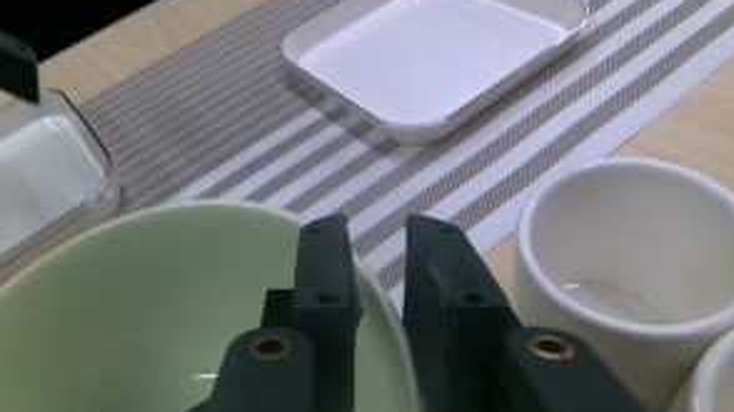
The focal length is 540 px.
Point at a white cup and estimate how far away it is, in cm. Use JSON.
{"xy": [642, 263], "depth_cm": 19.3}
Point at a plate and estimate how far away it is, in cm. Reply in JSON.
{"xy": [423, 46], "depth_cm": 35.0}
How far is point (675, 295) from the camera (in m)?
0.19
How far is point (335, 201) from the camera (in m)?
0.28
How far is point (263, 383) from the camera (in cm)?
6.1
